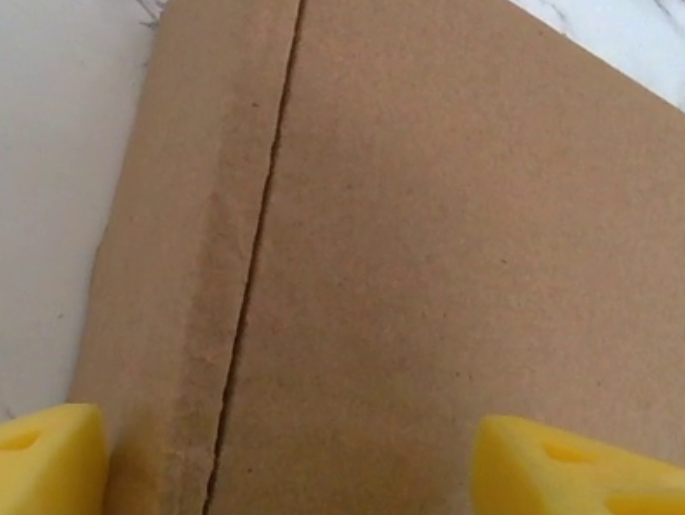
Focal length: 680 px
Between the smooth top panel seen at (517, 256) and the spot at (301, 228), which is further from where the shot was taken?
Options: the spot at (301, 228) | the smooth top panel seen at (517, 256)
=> the smooth top panel seen at (517, 256)
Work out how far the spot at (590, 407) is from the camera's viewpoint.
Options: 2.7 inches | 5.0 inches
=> 5.0 inches
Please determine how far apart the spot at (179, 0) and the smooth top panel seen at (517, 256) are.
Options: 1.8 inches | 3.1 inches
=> 3.1 inches
